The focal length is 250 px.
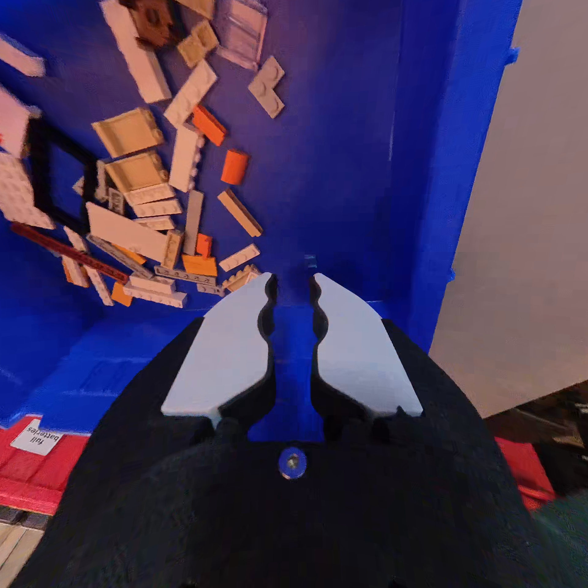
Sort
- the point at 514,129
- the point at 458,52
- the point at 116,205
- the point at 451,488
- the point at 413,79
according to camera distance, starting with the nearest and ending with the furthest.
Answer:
the point at 451,488 → the point at 458,52 → the point at 413,79 → the point at 514,129 → the point at 116,205

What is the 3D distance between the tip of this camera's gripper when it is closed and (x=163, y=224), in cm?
9.4

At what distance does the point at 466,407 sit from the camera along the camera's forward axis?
64 millimetres

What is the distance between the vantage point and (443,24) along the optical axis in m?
0.070

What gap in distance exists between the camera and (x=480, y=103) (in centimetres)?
7.3

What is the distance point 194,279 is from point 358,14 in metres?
0.170

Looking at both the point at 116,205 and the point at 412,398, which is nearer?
the point at 412,398

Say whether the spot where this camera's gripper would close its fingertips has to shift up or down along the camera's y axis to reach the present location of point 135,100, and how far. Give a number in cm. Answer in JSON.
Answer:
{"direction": "up", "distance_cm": 8.7}

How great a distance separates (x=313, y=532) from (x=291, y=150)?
0.473 feet

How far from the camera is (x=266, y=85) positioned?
11.0 cm

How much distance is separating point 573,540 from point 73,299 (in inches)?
15.04

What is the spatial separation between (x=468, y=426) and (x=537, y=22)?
0.148 meters

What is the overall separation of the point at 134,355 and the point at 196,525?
19.1 cm

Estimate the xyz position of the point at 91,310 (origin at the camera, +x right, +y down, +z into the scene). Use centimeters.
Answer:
(-18.9, 1.5, 23.0)

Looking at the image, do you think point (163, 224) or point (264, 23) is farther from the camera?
point (163, 224)

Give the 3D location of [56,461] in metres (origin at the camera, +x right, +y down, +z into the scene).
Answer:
(-0.279, 0.196, 0.290)

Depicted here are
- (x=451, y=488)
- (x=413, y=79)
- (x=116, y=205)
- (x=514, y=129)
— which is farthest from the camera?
(x=116, y=205)

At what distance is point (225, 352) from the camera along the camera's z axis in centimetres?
8.0

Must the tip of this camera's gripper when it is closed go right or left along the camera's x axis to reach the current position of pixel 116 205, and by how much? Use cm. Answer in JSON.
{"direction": "left", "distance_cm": 11.3}

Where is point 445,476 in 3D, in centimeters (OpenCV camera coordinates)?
(3.1, 3.7, 5.1)

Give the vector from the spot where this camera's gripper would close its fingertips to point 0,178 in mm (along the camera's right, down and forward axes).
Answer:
(-184, -64, 11)

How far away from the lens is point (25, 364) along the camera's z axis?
0.187 meters

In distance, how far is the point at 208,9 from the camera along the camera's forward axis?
0.315 ft

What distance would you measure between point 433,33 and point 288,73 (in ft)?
0.194

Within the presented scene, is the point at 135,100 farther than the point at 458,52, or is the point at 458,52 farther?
the point at 135,100

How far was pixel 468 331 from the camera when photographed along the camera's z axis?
199 millimetres

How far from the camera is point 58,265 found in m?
0.204
